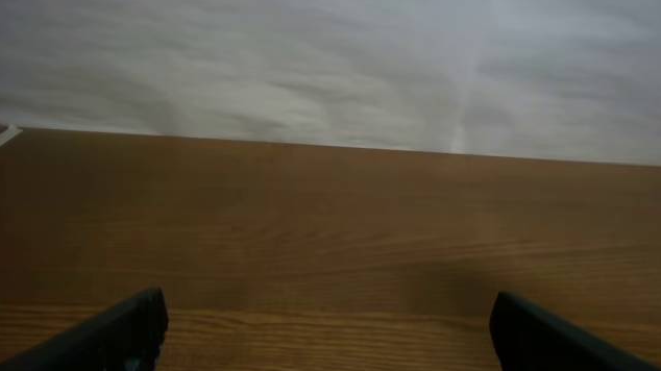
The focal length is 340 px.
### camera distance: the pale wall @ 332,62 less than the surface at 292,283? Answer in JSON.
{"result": false}

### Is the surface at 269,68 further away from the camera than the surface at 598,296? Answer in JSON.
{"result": true}

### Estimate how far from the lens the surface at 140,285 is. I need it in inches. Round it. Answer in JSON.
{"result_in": 13}

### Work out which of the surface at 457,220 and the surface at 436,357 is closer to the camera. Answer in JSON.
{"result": "surface at 436,357"}

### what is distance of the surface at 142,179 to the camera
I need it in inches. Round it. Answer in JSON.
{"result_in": 19}

